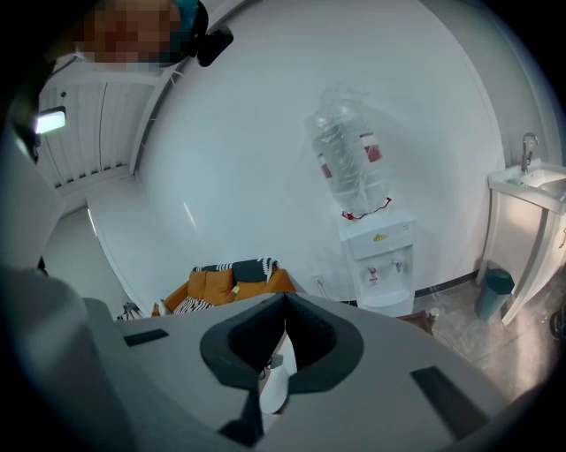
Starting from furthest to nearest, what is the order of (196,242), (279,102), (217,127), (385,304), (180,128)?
1. (196,242)
2. (180,128)
3. (217,127)
4. (279,102)
5. (385,304)

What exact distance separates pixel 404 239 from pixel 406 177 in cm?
36.6

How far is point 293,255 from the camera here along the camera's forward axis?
0.970 meters

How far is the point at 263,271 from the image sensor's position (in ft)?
3.413

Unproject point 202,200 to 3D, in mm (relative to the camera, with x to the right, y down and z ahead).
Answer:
(-789, -244, 1127)

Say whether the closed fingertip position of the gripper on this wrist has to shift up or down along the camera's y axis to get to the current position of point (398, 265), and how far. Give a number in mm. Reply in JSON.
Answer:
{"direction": "down", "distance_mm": 98}

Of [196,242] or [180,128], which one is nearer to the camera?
[180,128]

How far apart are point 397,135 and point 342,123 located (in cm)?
37.3

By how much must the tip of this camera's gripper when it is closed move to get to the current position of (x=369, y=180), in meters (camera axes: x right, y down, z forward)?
(0.297, -0.214, 0.300)

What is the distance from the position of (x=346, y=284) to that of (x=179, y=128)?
2.037 metres

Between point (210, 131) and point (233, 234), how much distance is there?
0.874m

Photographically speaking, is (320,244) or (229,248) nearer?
(320,244)

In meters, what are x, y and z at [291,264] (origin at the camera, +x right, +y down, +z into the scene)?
(0.044, 0.294, 1.013)

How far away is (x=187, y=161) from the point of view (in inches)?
40.37

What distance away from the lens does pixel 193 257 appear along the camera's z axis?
63.31 inches

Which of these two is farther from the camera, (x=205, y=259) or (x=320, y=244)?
(x=205, y=259)

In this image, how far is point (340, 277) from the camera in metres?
0.889

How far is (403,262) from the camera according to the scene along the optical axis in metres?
0.431

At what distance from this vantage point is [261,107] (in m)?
0.638

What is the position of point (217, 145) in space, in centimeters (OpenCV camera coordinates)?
(-51.6, -61.5, 84.8)

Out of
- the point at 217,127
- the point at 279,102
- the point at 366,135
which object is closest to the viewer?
the point at 366,135

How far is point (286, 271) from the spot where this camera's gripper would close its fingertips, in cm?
100.5

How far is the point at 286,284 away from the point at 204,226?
0.989m

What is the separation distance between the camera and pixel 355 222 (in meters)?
0.523

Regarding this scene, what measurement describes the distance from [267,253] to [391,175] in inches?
38.46

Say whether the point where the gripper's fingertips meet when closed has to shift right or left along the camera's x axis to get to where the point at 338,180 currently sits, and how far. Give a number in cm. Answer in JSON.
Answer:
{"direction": "right", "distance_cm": 20.4}

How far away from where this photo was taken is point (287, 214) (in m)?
0.854
